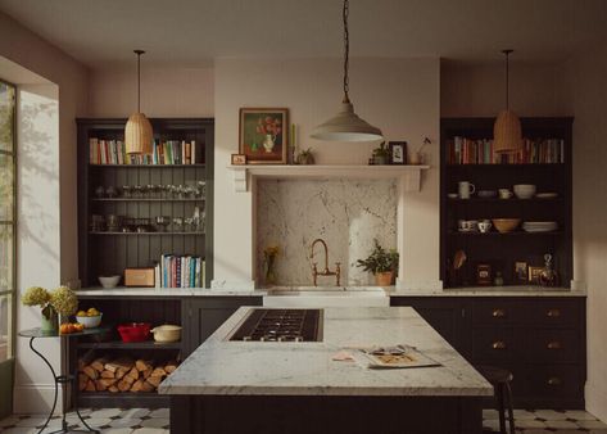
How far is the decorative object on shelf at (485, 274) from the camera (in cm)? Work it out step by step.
Endpoints: (484, 263), (484, 285)
True span ~ 20.0 cm
Span in pixels = 285 - 263 = 22 px
Focal length ~ 690 px
Depth = focal length * true span / span in pixels = 690 * 20.0 / 22 = 627.3 cm
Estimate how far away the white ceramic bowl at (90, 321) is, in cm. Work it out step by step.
Endpoints: (76, 321), (101, 319)
True span ~ 19.4 cm
Span in pixels = sqrt((101 - 76)**2 + (321 - 319)**2) = 25 px
Depth = focal length * true span / span in pixels = 690 * 19.4 / 25 = 535.4 cm
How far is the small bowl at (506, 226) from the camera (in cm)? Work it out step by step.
Endpoints: (492, 221), (520, 221)
True span ~ 25.0 cm
Span in pixels = 520 - 492 = 28 px
Depth = focal length * true span / span in pixels = 690 * 25.0 / 28 = 616.1 cm
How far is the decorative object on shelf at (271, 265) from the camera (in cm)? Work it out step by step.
Endpoints: (271, 245), (271, 284)
True span ~ 35.3 cm
Span in pixels = 284 - 245 = 39 px
Depth = focal length * true span / span in pixels = 690 * 35.3 / 39 = 624.5 cm
